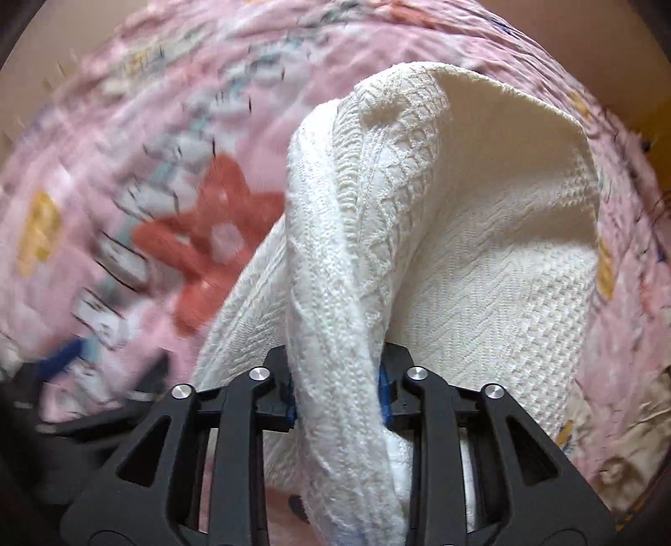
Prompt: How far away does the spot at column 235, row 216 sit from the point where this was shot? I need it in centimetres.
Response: 23.0 centimetres.

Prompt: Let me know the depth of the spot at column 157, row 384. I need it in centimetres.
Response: 18.7 centimetres.

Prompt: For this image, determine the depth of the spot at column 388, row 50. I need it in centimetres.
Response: 31.5 centimetres.

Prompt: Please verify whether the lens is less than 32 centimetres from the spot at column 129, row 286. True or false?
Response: True.

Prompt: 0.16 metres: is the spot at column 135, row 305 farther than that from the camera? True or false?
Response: True.

